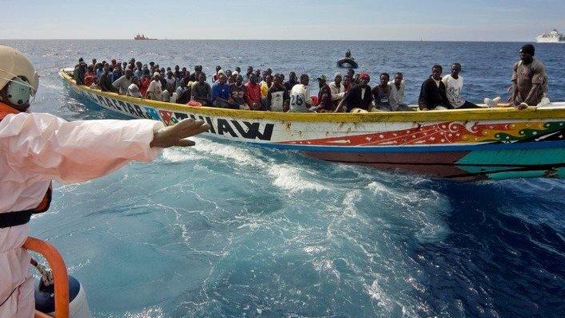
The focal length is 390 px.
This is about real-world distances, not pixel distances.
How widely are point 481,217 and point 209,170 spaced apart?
17.6 feet

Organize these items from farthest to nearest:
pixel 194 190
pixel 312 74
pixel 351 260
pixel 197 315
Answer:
1. pixel 312 74
2. pixel 194 190
3. pixel 351 260
4. pixel 197 315

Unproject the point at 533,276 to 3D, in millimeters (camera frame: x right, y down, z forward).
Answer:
(3224, 1500, 5280)

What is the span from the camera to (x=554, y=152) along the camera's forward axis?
6660 millimetres

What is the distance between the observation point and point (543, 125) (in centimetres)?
645

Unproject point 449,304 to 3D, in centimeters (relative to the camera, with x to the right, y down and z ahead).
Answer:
(191, 165, 465)

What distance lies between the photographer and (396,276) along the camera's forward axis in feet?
16.7

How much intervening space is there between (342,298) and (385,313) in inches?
19.1

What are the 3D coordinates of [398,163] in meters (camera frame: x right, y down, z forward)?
(2.29, 0.09, 7.89)

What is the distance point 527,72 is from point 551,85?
23213 mm

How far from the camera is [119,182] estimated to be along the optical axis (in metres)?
8.10

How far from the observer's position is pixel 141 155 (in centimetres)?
149

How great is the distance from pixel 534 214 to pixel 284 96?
608 cm

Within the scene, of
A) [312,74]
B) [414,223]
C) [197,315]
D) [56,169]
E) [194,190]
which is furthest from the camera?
[312,74]

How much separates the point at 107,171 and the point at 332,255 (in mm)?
4266

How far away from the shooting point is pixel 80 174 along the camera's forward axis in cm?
154

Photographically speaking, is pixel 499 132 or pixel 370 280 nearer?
pixel 370 280

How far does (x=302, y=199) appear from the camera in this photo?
7.16 m

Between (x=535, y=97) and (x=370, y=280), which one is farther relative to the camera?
(x=535, y=97)

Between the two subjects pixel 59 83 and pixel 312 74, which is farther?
pixel 312 74

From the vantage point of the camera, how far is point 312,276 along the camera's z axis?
497 cm

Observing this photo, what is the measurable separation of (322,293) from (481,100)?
1736cm

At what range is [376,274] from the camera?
16.7 feet
